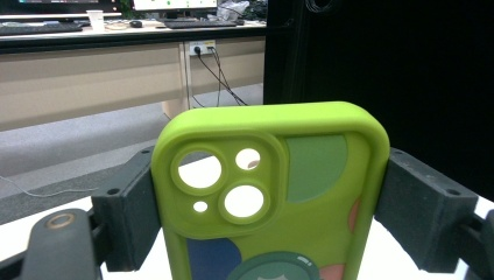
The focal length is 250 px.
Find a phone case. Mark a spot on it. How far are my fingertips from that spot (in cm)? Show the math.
Where the fingertips would meet: pixel (267, 157), depth ≈ 11.4 cm
Phone case: pixel (266, 215), depth ≈ 7.8 cm
Forward = object depth - fingertip depth = 7.8 - 11.4 = -3.6 cm
Right of the fingertips ≈ -0.3 cm
Down from the fingertips ≈ 1.5 cm
Straight-line distance = √(forward² + right² + down²) = √((-3.6)² + (-0.3)² + 1.5²) = 3.9 cm
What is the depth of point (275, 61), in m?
1.379
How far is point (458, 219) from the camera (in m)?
0.064
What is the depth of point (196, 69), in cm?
164.5
